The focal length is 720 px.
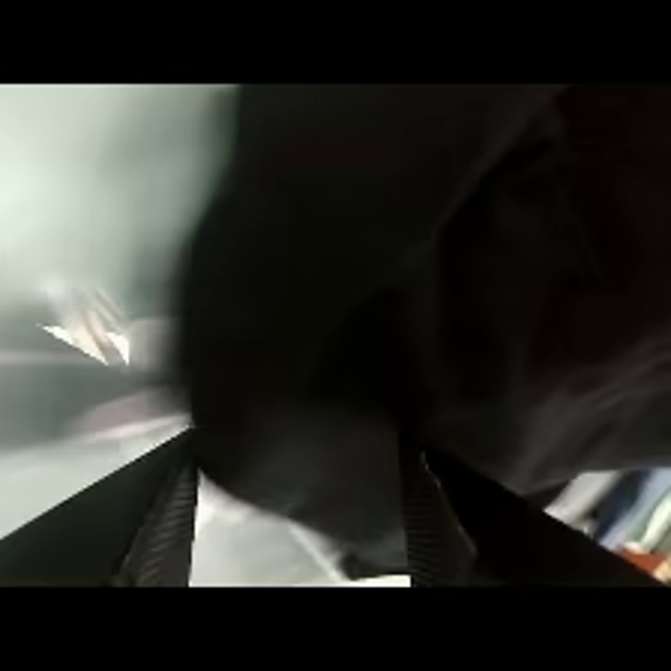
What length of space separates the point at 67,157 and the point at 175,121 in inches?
0.81

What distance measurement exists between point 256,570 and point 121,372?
5.00 inches

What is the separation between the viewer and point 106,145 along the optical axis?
12.2cm

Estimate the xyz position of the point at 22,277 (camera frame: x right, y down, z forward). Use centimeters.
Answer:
(-5.1, -1.2, 12.7)

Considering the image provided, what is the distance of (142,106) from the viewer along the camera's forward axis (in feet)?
0.402

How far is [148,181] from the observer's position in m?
0.132

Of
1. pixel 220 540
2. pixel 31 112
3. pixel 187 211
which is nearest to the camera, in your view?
pixel 31 112

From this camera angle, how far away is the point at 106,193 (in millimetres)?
128

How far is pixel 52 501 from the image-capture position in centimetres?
16.6

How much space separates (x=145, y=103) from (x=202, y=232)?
0.031 metres

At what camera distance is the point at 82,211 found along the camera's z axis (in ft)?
0.416

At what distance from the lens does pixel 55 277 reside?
0.131 m

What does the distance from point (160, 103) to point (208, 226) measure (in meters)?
0.029

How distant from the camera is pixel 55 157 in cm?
11.8

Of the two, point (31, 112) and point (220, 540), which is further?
point (220, 540)

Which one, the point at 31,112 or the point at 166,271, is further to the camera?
the point at 166,271

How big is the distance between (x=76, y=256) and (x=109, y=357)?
27 mm

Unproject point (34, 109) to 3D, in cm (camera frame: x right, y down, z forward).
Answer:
(-4.3, -3.7, 11.1)

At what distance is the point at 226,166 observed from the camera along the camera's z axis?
141 mm

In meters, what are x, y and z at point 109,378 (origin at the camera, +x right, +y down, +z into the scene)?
(-0.044, 0.007, 0.154)

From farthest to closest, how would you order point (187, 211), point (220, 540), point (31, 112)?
point (220, 540)
point (187, 211)
point (31, 112)
